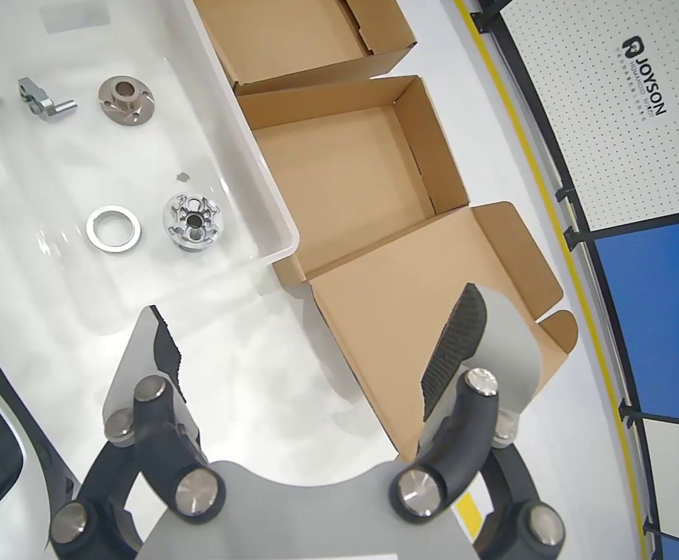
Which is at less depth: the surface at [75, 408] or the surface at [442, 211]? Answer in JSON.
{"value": "surface at [75, 408]"}
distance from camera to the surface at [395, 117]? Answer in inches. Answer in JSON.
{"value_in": 19.6}
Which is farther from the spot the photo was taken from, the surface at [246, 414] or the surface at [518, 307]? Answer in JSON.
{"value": "surface at [518, 307]"}
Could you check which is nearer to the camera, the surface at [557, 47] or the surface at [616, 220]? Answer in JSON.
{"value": "surface at [557, 47]"}
